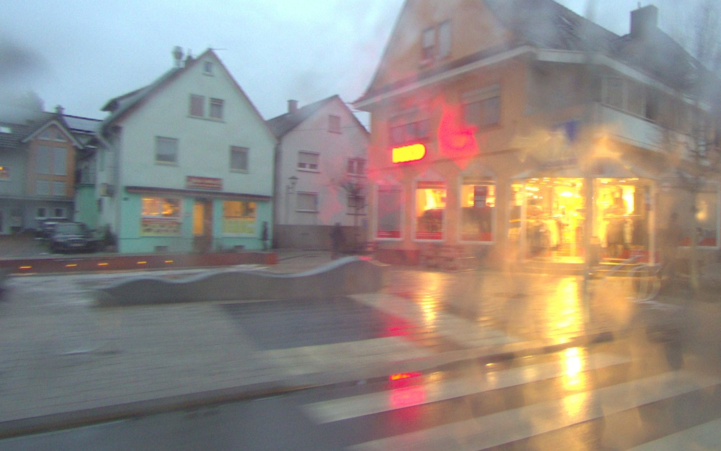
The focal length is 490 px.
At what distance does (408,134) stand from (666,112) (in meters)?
15.7

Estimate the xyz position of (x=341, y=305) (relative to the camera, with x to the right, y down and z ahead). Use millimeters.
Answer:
(-356, 1517, 9665)

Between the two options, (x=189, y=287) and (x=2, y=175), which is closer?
(x=189, y=287)

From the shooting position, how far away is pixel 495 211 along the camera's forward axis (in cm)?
1707

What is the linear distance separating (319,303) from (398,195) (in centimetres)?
1263

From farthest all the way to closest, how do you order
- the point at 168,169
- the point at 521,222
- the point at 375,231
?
1. the point at 168,169
2. the point at 375,231
3. the point at 521,222

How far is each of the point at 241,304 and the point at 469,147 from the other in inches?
460

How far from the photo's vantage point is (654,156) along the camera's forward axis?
16553 millimetres

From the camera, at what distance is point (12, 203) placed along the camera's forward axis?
131 ft

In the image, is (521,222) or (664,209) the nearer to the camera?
(521,222)

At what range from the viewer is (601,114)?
1430cm

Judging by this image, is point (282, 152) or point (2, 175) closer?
point (282, 152)

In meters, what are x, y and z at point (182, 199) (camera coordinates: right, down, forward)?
(-9.58, -1.37, 27.27)

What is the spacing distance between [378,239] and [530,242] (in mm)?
7867

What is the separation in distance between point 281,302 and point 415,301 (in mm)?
2559

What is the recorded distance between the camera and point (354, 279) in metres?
10.1

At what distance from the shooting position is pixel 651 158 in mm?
16400

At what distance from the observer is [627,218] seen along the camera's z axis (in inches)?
574

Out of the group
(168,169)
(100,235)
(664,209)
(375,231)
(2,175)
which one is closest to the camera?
(664,209)

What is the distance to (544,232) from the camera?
49.0 feet

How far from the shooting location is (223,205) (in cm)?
3382

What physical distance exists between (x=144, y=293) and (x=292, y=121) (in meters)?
23.5

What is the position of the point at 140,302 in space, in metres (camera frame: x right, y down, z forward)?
(-3.78, 1.28, 8.78)
